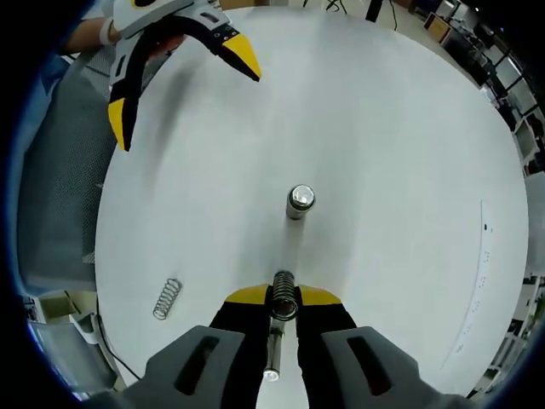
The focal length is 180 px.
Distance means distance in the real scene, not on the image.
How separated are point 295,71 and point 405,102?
15.3cm

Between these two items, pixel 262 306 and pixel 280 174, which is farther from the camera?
pixel 280 174

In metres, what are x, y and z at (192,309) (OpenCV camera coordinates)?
(-0.083, 0.096, 0.137)

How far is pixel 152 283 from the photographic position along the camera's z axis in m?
0.141

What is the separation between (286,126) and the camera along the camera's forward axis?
16.2cm

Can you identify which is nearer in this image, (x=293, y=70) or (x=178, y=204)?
(x=178, y=204)

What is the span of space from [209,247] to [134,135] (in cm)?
19.1

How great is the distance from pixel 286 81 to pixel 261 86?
0.030 m

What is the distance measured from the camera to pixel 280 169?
155 mm

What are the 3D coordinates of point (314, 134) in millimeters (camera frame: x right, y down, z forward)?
(33, -71, 160)

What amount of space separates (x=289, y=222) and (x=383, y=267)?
0.097 m

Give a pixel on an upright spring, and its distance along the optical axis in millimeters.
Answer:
(283, 309), 87 millimeters

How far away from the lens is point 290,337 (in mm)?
132

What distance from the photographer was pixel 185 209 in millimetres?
152

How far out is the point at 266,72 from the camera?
0.176 m

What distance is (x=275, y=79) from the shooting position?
174 millimetres

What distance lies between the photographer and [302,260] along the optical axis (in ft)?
0.470

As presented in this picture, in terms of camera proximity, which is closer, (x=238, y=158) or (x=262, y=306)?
(x=262, y=306)
